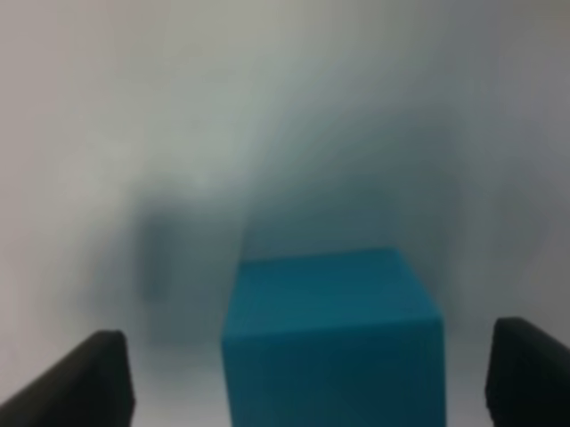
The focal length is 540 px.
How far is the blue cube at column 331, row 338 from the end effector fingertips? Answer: 2.3 cm.
